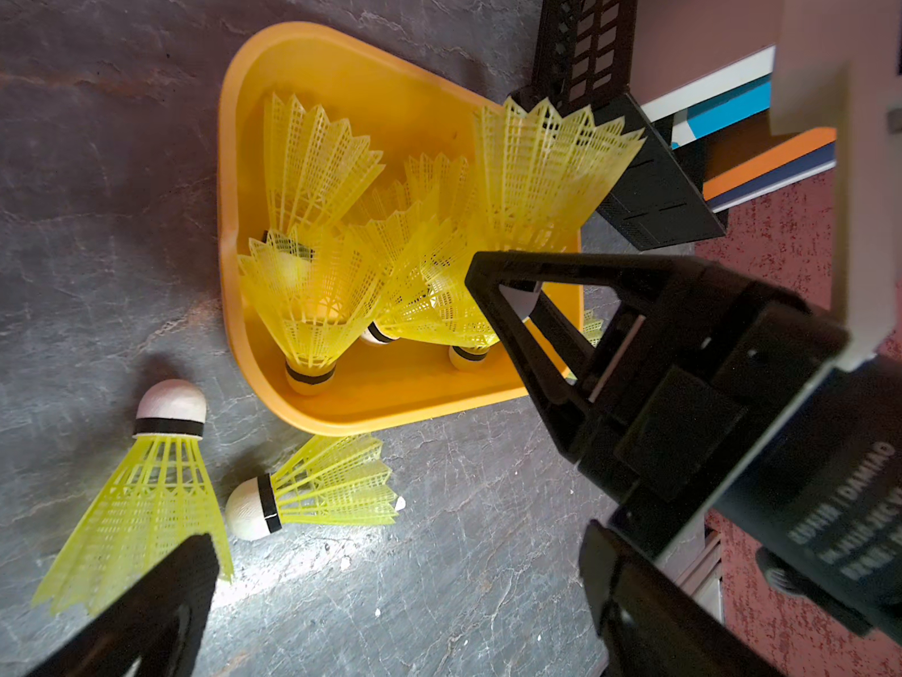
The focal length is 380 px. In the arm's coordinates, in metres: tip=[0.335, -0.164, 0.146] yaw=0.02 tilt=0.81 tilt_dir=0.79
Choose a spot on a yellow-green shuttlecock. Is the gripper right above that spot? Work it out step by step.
Yellow-green shuttlecock: at (323, 167)
Going straight down, the gripper lands at: (247, 449)
Error right in the image ≈ 0.016 m
Error up in the image ≈ 0.127 m
Image right, in the arm's axes = (cos(yaw), sin(yaw)) = (cos(0.02), sin(0.02)) = (1.000, 0.020)
Image up, in the arm's axes = (-sin(yaw), cos(yaw)) = (-0.020, 1.000)
Move = error right × image right + error up × image up = 0.016 × (1.000, 0.020) + 0.127 × (-0.020, 1.000) = (0.013, 0.127) m
Goal = tip + move = (0.335, -0.164) + (0.013, 0.127) = (0.348, -0.037) m
Distance to move = √(0.013² + 0.127²) = 0.128 m
Lined up (within 0.02 m)? 0.128 ≥ 0.02, so no
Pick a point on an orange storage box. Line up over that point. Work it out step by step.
Orange storage box: at (429, 108)
Going straight down, the gripper lands at: (247, 449)
Error right in the image ≈ 0.079 m
Error up in the image ≈ 0.174 m
Image right, in the arm's axes = (cos(yaw), sin(yaw)) = (cos(0.02), sin(0.02)) = (1.000, 0.020)
Image up, in the arm's axes = (-sin(yaw), cos(yaw)) = (-0.020, 1.000)
Move = error right × image right + error up × image up = 0.079 × (1.000, 0.020) + 0.174 × (-0.020, 1.000) = (0.076, 0.176) m
Goal = tip + move = (0.335, -0.164) + (0.076, 0.176) = (0.411, 0.012) m
Distance to move = √(0.076² + 0.176²) = 0.192 m
Lined up already (within 0.02 m)? 0.192 ≥ 0.02, so no
